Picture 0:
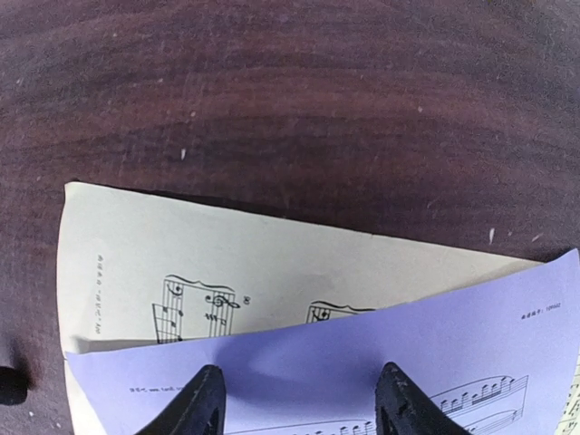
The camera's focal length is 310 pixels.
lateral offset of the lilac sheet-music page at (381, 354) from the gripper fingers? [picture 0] My estimate is 2.7 cm to the right.
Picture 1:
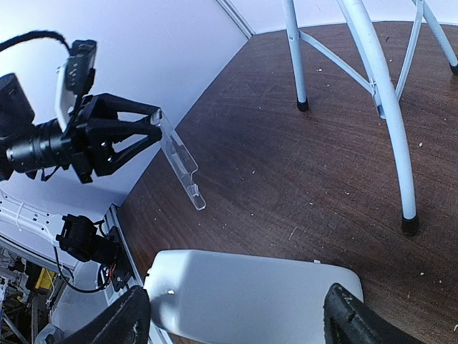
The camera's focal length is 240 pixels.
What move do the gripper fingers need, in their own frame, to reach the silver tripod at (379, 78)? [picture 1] It's 9.9 cm to the right, 8.9 cm up and 9.0 cm forward.
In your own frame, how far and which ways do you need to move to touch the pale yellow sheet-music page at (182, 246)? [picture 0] The fingertips need to go 3.7 cm to the left, 4.1 cm up and 1.9 cm forward.
